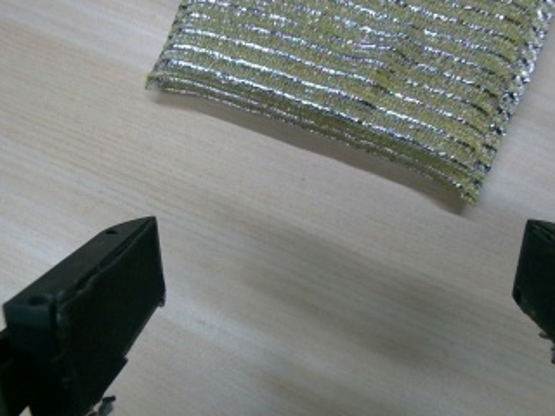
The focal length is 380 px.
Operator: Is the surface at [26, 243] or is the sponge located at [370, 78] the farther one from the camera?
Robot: Of the surface at [26, 243] and the sponge located at [370, 78], the one farther from the camera is the surface at [26, 243].
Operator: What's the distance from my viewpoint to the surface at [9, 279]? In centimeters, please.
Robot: Measured from the camera, the surface at [9, 279] is 14.6 cm away.
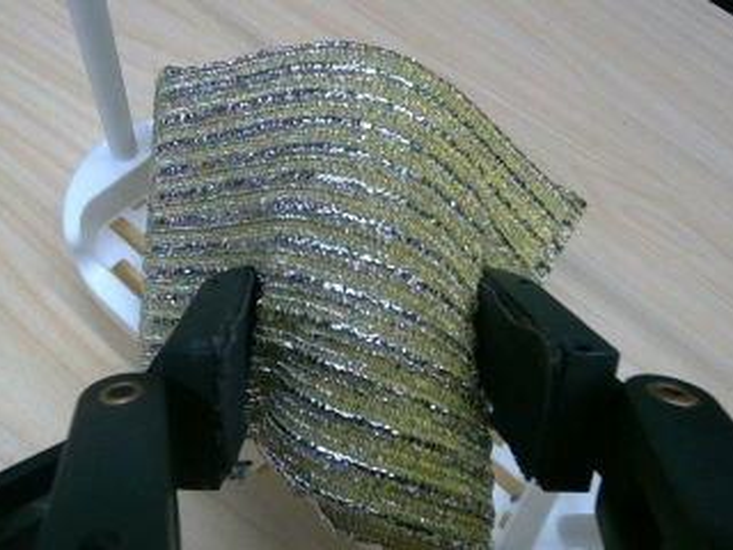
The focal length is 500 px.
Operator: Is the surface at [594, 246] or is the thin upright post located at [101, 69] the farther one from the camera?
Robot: Of the surface at [594, 246] and the thin upright post located at [101, 69], the one farther from the camera is the surface at [594, 246].
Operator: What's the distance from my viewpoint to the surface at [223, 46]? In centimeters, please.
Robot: Measured from the camera, the surface at [223, 46] is 19.8 cm away.
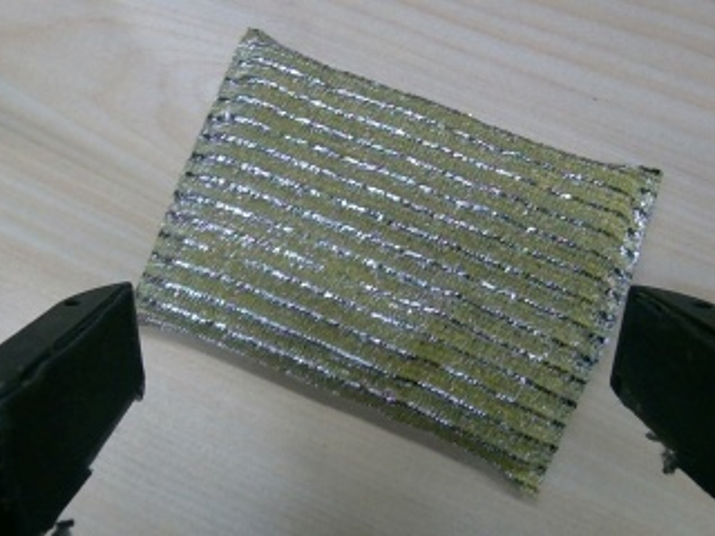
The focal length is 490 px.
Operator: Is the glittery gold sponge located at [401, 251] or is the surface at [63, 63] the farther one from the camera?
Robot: Of the glittery gold sponge located at [401, 251] and the surface at [63, 63], the one farther from the camera is the surface at [63, 63].
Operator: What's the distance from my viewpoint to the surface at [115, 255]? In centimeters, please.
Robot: Measured from the camera, the surface at [115, 255] is 14.6 cm away.
